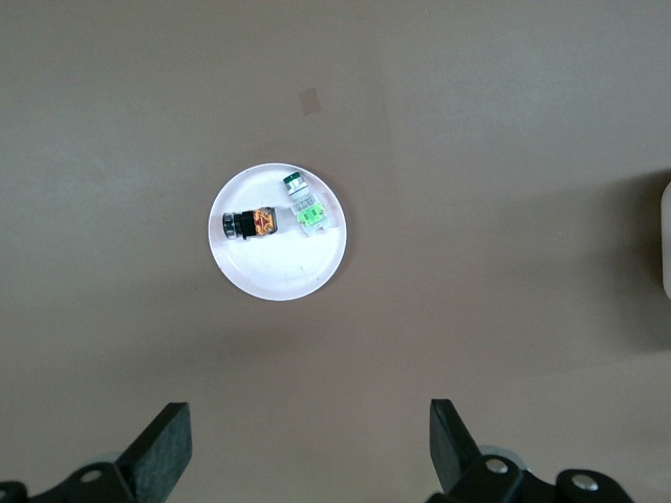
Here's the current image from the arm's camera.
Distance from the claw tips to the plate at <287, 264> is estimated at 40.9 centimeters.
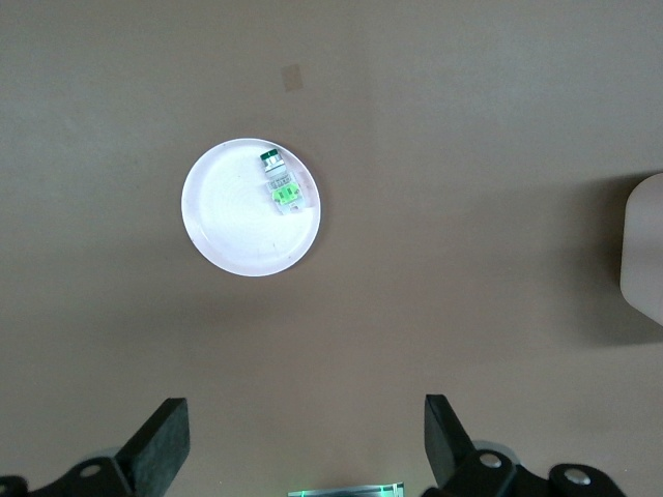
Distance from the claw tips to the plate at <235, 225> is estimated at 42.1 centimeters.
